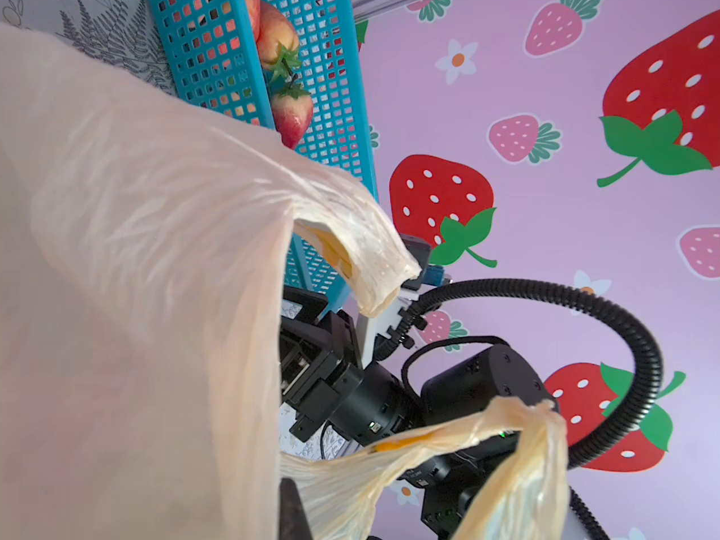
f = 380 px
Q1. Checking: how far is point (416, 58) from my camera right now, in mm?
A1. 696

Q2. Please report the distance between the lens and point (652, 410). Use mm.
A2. 658

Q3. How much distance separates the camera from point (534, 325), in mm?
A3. 692

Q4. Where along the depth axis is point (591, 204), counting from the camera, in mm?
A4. 649

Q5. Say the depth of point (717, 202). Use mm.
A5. 610

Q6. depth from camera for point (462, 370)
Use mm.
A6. 268

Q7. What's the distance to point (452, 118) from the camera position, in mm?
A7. 690

